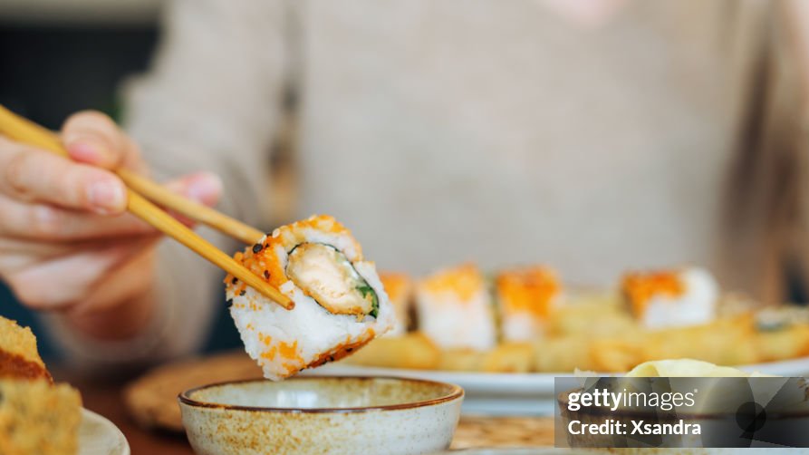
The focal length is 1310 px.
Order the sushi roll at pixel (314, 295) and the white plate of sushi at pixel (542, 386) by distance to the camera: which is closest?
From the camera's viewpoint, the closer of the sushi roll at pixel (314, 295) and the white plate of sushi at pixel (542, 386) is the sushi roll.
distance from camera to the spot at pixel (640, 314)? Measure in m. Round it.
The spot at pixel (640, 314) has a depth from the camera of 0.71 m.
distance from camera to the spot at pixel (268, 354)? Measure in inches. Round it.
From where the picture was taken, the spot at pixel (268, 354) is about 17 in away.
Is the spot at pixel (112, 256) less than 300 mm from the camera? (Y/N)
N
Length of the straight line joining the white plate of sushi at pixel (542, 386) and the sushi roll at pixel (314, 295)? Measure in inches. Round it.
distance from the white plate of sushi at pixel (542, 386) to the sushi roll at pixel (314, 295) is roughly 5 in
